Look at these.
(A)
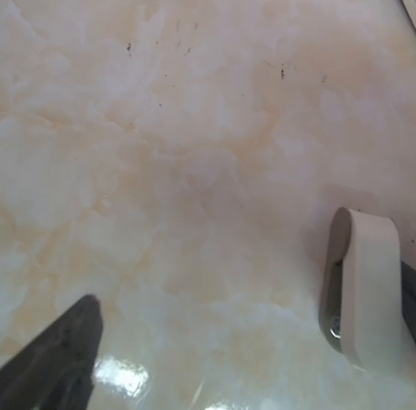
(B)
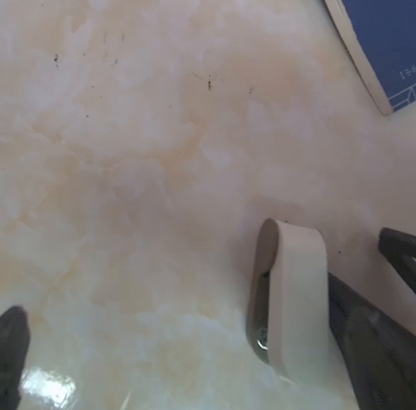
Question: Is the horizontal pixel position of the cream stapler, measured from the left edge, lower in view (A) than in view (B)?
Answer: No

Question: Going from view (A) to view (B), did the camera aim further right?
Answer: Yes

